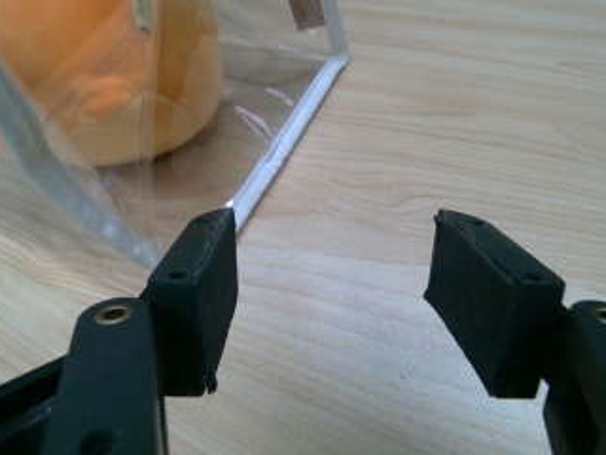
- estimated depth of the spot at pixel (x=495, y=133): 22.3 centimeters
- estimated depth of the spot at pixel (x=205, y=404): 15.6 centimeters
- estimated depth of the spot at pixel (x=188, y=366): 7.7 centimeters
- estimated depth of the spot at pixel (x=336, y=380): 15.6 centimeters
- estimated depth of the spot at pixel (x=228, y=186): 22.1 centimeters
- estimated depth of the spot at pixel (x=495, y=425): 14.1 centimeters
